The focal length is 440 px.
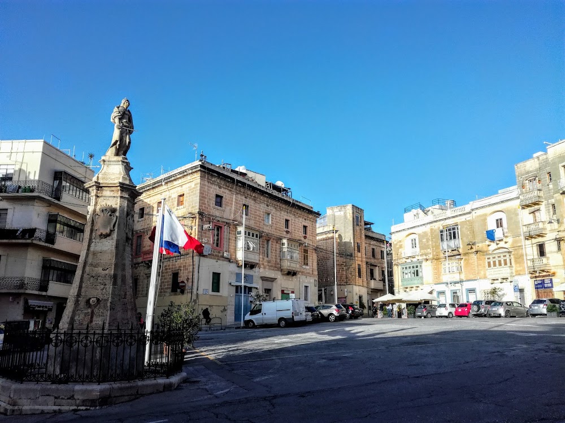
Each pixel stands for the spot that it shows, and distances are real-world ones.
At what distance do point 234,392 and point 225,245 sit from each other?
2765cm

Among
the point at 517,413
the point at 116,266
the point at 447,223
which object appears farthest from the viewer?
the point at 447,223

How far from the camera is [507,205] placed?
4506 cm

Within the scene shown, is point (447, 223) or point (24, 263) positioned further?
point (447, 223)

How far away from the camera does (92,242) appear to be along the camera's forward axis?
9.77 metres

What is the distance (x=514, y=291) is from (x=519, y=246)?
4.49m

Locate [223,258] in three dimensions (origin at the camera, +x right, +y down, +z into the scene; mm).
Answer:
(-4787, 3825, 35562)

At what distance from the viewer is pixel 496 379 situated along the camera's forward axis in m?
8.76

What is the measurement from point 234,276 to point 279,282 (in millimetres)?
6230

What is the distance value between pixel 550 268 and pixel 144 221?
1464 inches

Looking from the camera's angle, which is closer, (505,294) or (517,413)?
(517,413)

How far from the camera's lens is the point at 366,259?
5794cm

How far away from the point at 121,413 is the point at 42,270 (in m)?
28.5

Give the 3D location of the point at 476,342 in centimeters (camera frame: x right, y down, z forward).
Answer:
(668, 452, 1515)

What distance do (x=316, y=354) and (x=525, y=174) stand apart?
129ft

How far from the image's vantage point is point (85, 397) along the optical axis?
7.71 meters

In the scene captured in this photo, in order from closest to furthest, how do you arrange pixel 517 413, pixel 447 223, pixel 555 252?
pixel 517 413 < pixel 555 252 < pixel 447 223

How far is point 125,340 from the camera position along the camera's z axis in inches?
335

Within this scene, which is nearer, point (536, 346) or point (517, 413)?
point (517, 413)

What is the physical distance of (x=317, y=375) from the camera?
10.2m

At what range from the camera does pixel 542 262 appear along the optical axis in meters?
41.0

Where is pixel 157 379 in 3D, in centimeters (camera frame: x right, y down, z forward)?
(-250, 336, 877)

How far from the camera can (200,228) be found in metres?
34.3
